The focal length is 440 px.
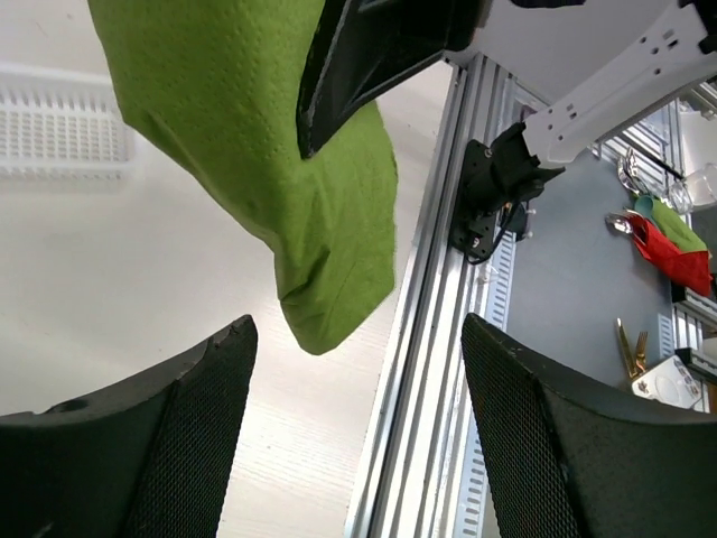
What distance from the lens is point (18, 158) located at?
422mm

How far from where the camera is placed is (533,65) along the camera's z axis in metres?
0.790

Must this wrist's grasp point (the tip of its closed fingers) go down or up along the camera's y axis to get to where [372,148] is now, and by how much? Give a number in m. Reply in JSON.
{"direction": "up", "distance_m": 0.056}

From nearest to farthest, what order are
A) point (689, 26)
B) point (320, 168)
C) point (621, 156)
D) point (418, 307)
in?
point (320, 168) < point (689, 26) < point (418, 307) < point (621, 156)

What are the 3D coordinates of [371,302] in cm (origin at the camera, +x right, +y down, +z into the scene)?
(0.5, 1.3, 16.8)

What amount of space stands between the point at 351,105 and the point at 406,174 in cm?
52.7

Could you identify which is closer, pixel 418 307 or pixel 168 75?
pixel 168 75

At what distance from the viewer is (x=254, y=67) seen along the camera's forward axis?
3.12 inches

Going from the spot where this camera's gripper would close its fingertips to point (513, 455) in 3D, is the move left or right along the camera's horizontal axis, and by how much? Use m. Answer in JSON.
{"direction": "right", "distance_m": 0.037}

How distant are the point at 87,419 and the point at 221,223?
0.444 metres

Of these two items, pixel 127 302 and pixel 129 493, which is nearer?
pixel 129 493

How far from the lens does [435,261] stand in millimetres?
601

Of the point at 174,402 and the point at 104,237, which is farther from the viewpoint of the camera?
the point at 104,237

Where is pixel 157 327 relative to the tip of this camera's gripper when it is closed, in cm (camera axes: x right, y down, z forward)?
(-19.4, 4.1, 27.6)

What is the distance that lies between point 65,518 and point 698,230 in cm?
110.3

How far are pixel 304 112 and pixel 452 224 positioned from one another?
55.1cm

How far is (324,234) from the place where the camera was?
0.118 metres

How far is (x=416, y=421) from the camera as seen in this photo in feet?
1.680

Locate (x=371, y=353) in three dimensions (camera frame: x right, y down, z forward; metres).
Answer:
(0.014, 0.101, 0.517)

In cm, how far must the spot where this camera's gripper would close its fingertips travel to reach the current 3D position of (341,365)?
35.9

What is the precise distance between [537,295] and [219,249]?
1.516ft

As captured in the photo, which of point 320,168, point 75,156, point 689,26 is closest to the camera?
point 320,168

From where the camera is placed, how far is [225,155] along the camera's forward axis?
3.61 inches

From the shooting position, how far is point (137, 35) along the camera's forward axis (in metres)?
0.078

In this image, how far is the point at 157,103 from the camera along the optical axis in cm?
8.5

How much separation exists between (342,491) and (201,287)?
10.11 inches

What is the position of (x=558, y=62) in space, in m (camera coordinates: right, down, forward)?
(0.352, -0.361, 0.771)
